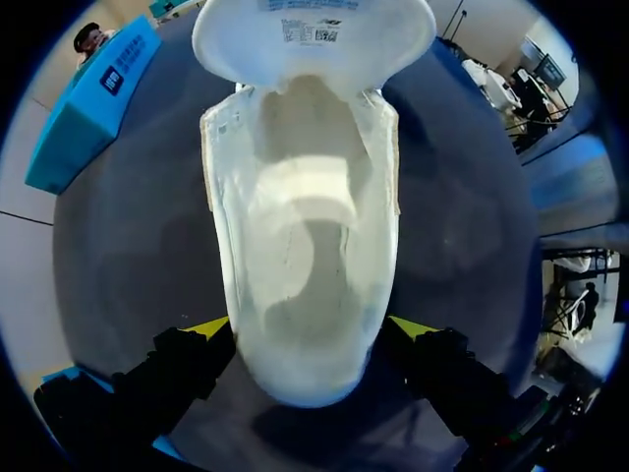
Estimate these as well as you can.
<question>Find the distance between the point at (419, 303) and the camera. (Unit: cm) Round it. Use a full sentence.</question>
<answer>In camera coordinates, the point at (419, 303) has a depth of 17 centimetres.</answer>
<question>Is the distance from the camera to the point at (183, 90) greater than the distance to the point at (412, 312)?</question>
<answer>Yes</answer>
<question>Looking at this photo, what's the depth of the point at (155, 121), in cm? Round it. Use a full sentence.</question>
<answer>Relative to the camera, the point at (155, 121) sits at a depth of 20 centimetres.</answer>
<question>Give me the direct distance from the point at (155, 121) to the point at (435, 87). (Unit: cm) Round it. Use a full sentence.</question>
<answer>Measured in 3D, the distance from the point at (155, 121) to the point at (435, 87) is 40 centimetres.</answer>
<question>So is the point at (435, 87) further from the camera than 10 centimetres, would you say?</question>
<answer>Yes</answer>
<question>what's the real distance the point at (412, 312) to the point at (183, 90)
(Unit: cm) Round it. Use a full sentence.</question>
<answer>Taking depth into account, the point at (412, 312) and the point at (183, 90) are 40 centimetres apart.</answer>
